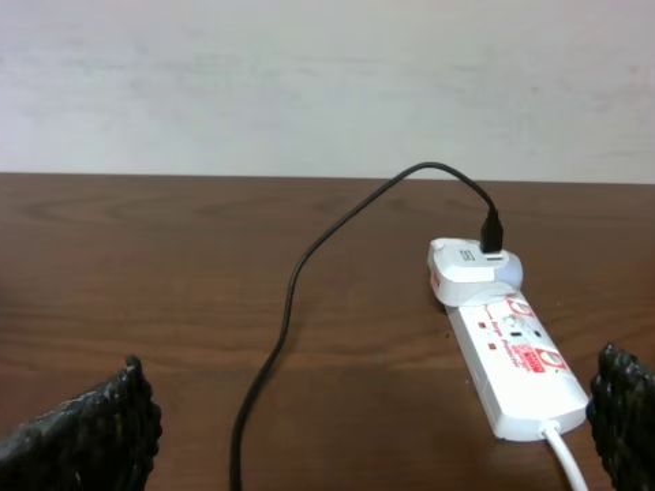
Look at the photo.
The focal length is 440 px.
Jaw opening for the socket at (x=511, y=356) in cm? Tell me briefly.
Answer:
Something like 6.3cm.
